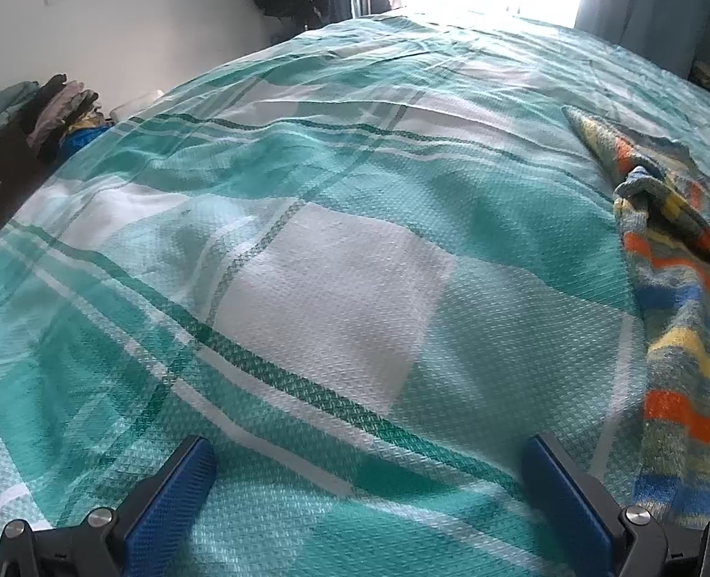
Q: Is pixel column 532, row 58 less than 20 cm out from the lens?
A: no
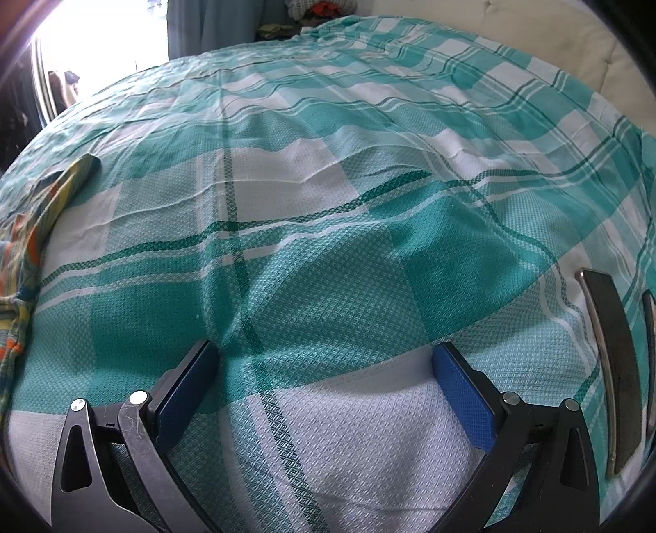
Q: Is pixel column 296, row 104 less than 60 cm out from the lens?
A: yes
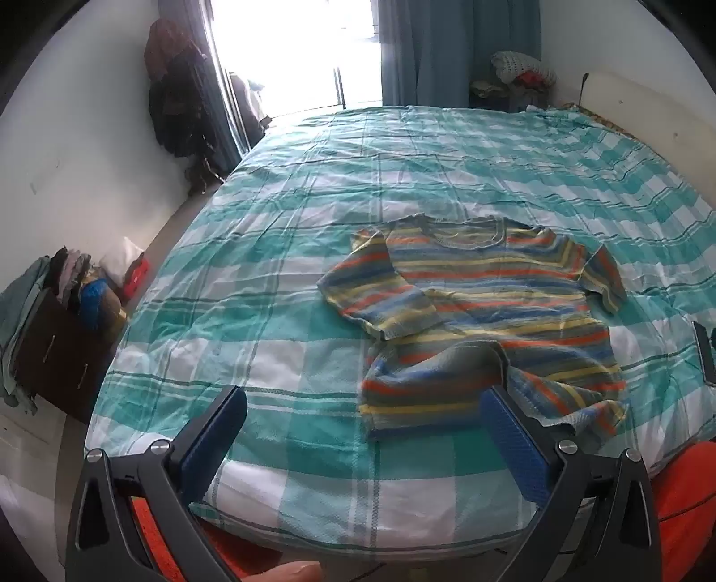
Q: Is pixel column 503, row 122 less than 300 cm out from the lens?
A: yes
